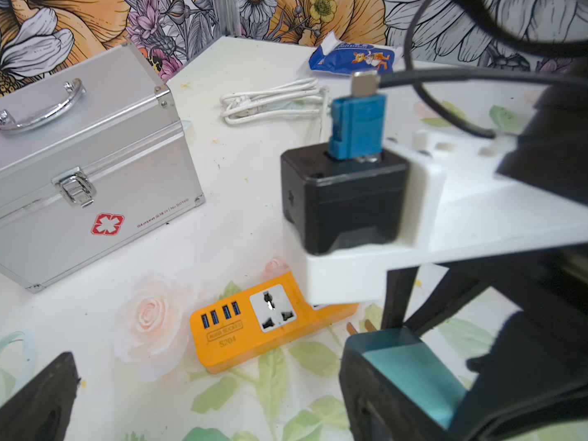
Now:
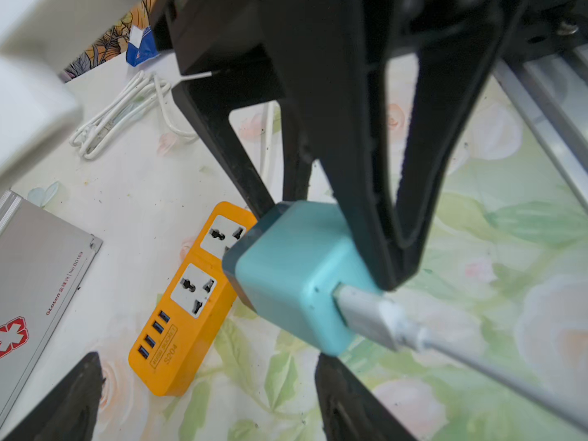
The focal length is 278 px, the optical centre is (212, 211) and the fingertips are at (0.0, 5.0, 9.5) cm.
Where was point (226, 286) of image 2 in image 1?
[300, 327]
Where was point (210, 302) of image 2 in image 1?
[281, 329]
